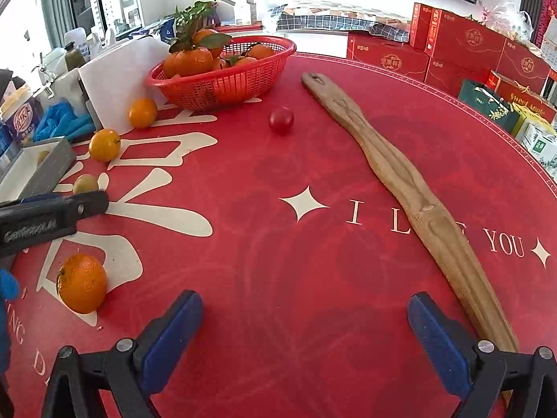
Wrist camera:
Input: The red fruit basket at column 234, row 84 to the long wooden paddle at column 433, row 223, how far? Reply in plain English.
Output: The long wooden paddle at column 433, row 223 lies at a distance from the red fruit basket at column 234, row 84 of about 196 millimeters.
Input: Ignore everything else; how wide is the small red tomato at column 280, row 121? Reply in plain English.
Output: The physical width of the small red tomato at column 280, row 121 comes out to 20 millimeters.
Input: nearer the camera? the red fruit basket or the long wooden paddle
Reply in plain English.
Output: The red fruit basket and the long wooden paddle differ in depth, and the closer of them is the long wooden paddle.
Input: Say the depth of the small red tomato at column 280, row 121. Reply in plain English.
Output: The small red tomato at column 280, row 121 sits 181 millimeters from the camera.
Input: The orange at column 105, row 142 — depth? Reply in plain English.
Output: The camera sees the orange at column 105, row 142 at a depth of 165 millimeters.
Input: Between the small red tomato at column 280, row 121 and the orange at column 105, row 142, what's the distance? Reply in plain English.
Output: The distance separating the small red tomato at column 280, row 121 and the orange at column 105, row 142 is roughly 167 millimeters.
